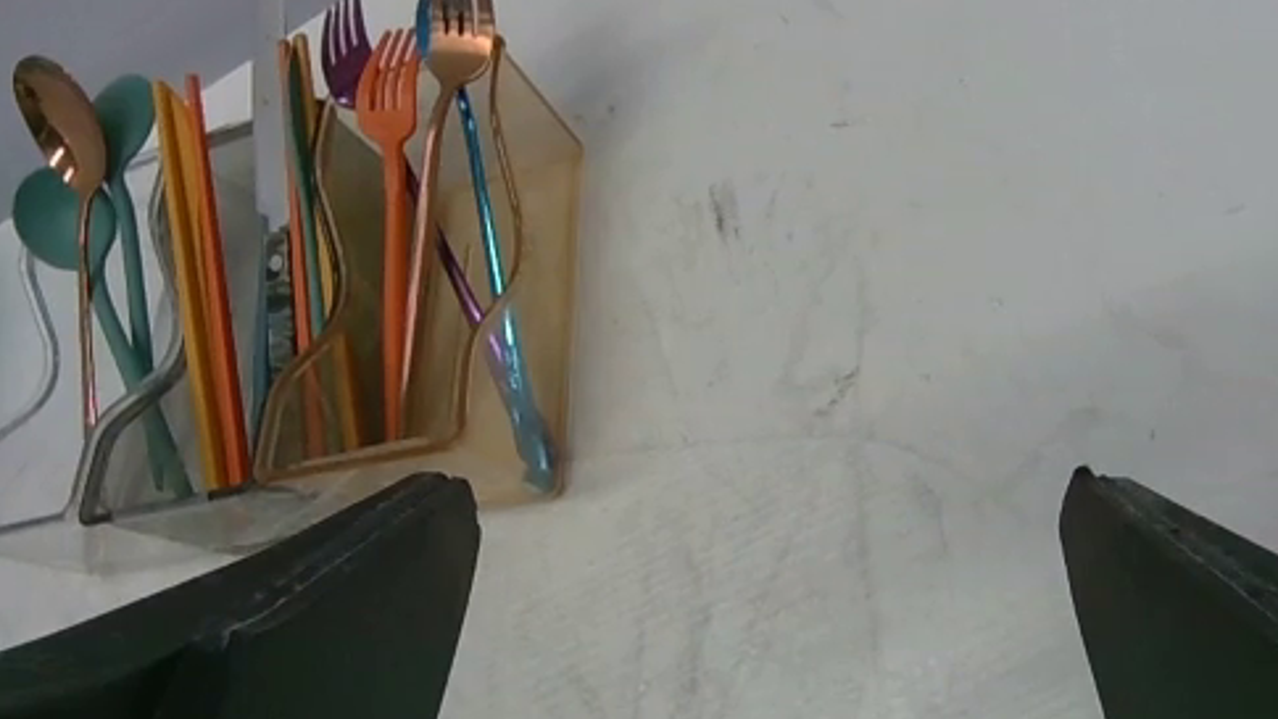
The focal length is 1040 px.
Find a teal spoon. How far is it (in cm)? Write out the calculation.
Pixel: (127, 98)
Edges: (120, 78), (149, 369)
Span in pixels = sqrt((149 - 120)^2 + (369 - 78)^2) = 292 px
Actual span: about 12.2 cm
Distance = focal length * actual span / span in pixels = 1040 * 12.2 / 292 = 43.5 cm
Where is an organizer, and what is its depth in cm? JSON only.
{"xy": [333, 433], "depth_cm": 37.3}
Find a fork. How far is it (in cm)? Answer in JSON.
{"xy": [386, 93], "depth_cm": 37.8}
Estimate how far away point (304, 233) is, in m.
0.389
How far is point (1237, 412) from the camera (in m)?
0.286
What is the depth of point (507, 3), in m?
0.482
